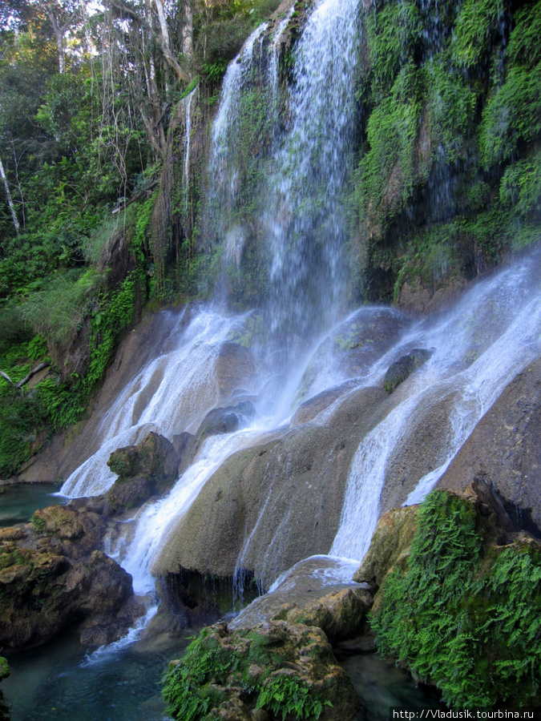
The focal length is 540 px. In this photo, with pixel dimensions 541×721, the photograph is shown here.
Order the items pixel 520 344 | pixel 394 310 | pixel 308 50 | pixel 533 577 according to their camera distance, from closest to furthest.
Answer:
pixel 533 577 → pixel 520 344 → pixel 394 310 → pixel 308 50

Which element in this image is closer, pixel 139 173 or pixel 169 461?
pixel 169 461

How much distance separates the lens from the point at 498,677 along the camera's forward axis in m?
3.80

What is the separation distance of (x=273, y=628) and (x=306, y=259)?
12.2 m

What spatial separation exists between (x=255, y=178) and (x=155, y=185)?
704 cm

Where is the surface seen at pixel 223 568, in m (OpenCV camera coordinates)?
(-0.66, 2.90, 7.48)

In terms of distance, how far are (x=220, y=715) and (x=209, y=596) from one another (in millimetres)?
3983

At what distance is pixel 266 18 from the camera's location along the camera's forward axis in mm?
18016

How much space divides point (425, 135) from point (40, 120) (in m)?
22.8

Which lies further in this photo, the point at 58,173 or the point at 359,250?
the point at 58,173

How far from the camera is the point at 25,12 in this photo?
29.5m

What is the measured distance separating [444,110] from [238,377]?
787cm

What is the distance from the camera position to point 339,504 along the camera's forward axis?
6969 millimetres

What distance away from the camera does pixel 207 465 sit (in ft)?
32.4

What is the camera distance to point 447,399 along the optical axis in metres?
7.13

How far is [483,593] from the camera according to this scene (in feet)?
13.6

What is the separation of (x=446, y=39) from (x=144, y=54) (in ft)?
52.2

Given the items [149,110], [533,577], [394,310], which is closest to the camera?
[533,577]

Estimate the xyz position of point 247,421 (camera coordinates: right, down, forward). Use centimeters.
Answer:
(-50, 132, 1151)

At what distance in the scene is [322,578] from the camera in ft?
18.9

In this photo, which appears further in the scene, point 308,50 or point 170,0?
point 170,0

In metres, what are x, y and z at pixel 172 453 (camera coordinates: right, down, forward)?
(-2.00, 1.90, 10.98)

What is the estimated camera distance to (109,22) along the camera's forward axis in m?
21.0
